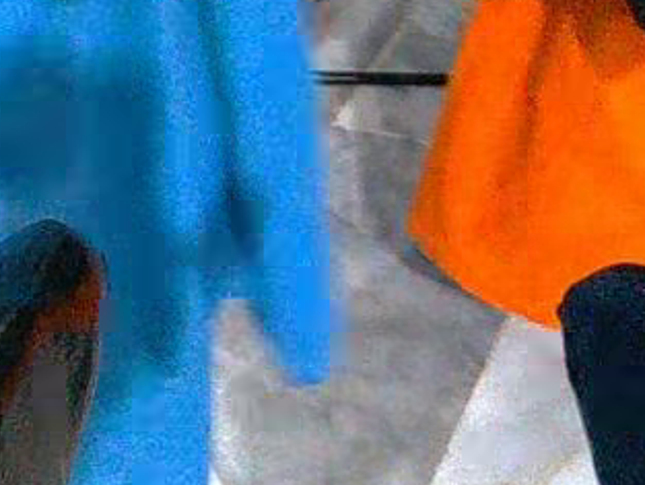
How far into the scene is point (608,318), counting from the camera? A rough figure will do. Answer: 4 inches
How far is point (244,391) from point (456,335)? A rough figure will do. Answer: 9 inches
Point (627,285) further away than point (398,457)? (Y/N) Answer: N
Estimate the distance between the camera and point (244,391). A rough figure will do. Answer: 33 inches
Relative to the camera, is point (497,440) nearer than point (380,217)? (Y/N) Answer: Y
I'd like the distance from the camera to point (456,335). A rough figure will do. Answer: 35 inches
Point (398,457) from point (380,217), distance? A rough figure will do. Answer: 11 inches
